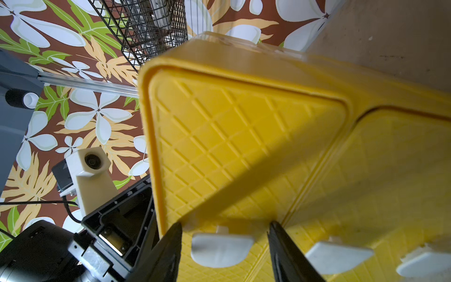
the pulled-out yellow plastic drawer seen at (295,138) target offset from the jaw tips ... Right 0.03 m, up 0.06 m and back 0.01 m.
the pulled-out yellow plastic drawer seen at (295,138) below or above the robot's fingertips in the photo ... Above.
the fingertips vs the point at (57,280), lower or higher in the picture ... Higher.
